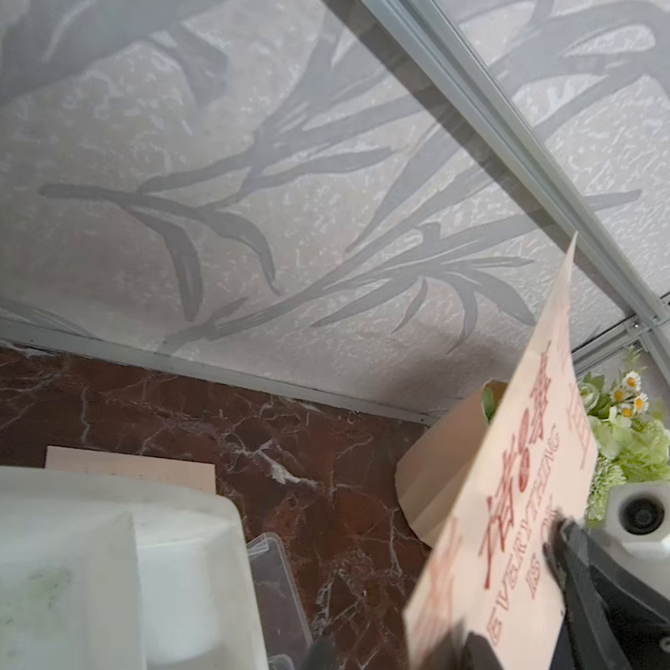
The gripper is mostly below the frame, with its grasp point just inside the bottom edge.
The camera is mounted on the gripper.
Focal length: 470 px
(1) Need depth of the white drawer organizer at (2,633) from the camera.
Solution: The depth of the white drawer organizer at (2,633) is 6.2 in.
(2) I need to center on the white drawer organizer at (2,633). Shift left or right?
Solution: The side of the gripper that the white drawer organizer at (2,633) is on is the left.
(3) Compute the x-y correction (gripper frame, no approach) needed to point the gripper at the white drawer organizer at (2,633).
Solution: To center the white drawer organizer at (2,633) on the tool axis, the gripper moves 5.3 in left and 2.0 in down.
